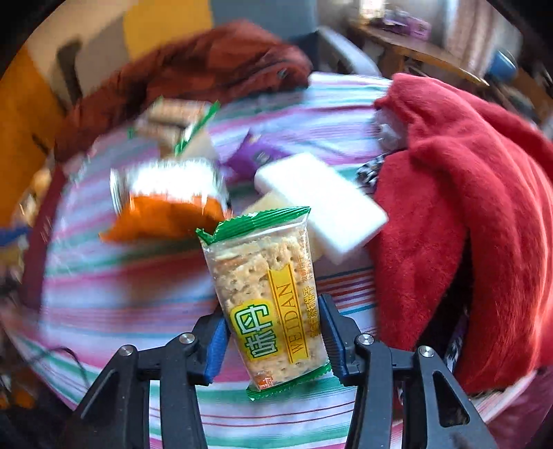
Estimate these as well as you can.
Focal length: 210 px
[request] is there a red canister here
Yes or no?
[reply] No
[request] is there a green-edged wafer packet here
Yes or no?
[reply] Yes
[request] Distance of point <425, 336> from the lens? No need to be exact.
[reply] The camera is 10 cm from point <425, 336>.
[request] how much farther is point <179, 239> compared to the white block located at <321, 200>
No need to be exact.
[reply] Roughly 4 cm.
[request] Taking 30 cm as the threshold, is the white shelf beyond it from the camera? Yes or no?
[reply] I don't see any white shelf in this image.
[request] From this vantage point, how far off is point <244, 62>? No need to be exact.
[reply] 23 cm, roughly.
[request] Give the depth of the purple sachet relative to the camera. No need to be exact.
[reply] The purple sachet sits about 19 cm away.
